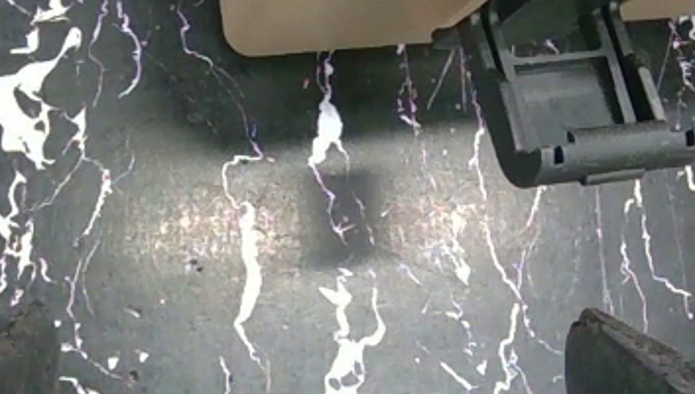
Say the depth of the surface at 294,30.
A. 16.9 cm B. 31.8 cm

B

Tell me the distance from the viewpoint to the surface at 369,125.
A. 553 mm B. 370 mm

B

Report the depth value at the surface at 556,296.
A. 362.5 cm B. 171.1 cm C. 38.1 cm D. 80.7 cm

C

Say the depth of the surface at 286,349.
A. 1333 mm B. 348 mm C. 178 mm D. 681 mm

B

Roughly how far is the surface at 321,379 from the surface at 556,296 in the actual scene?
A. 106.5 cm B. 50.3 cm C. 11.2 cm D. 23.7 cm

C

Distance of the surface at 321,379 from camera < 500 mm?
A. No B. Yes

B

